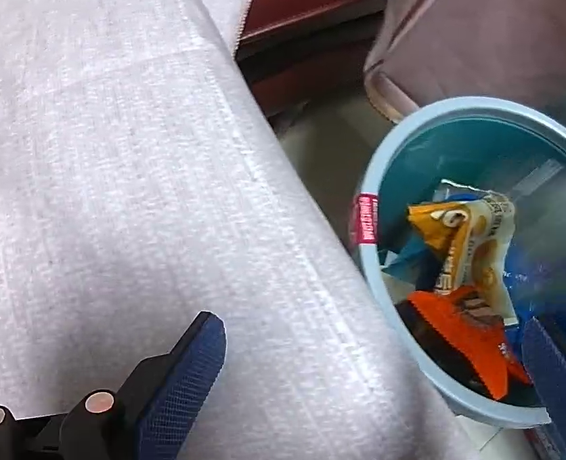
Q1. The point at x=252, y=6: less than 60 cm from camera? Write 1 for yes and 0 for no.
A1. 1

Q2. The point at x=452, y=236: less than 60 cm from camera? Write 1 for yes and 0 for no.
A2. 1

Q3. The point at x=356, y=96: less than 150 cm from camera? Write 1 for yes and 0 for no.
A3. 1

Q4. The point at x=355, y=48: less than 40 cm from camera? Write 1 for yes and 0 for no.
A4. 0

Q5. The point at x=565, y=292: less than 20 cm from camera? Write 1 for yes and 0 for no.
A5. 0

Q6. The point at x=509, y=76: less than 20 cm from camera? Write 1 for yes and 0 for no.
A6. 0

